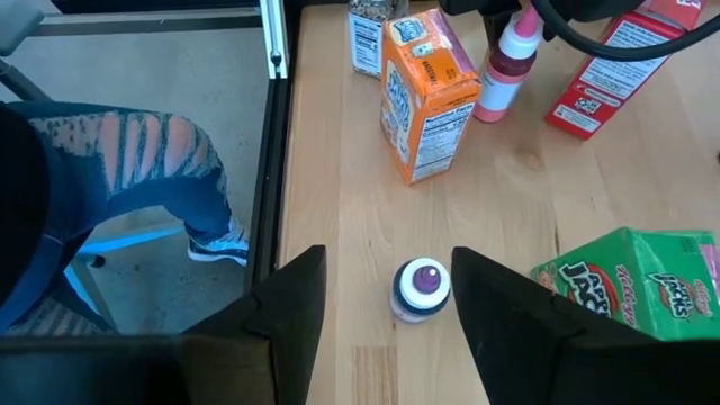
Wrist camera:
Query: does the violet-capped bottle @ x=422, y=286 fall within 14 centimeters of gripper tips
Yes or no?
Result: Yes.
